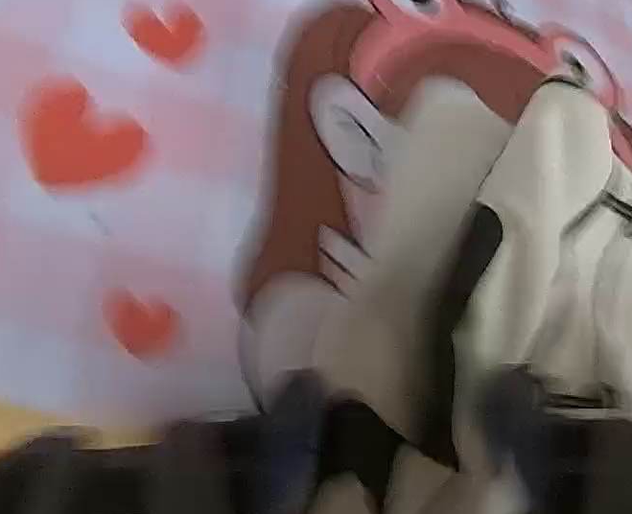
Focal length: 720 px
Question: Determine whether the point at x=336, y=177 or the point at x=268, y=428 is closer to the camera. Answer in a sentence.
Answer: Comparing how far the point at x=336, y=177 and the point at x=268, y=428 are from the camera, the nearer is the point at x=268, y=428.

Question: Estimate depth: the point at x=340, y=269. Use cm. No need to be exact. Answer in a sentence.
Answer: The distance between the lens and the point at x=340, y=269 is 21 centimetres.

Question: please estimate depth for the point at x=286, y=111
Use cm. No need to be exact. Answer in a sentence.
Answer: Seen from the camera, the point at x=286, y=111 lies at a depth of 22 centimetres.

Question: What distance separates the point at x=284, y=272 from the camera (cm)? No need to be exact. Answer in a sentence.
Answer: The point at x=284, y=272 appears at a camera distance of 20 centimetres.

